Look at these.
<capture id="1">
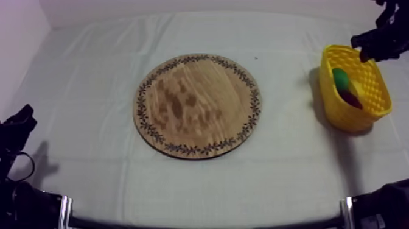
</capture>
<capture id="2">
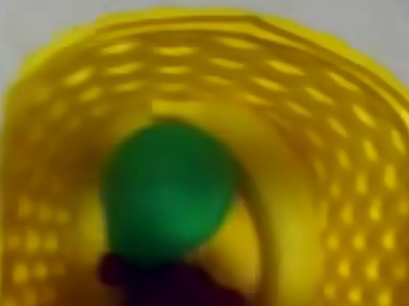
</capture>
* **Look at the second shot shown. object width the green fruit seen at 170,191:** 6.0 cm
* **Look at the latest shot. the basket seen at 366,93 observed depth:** 22.8 cm
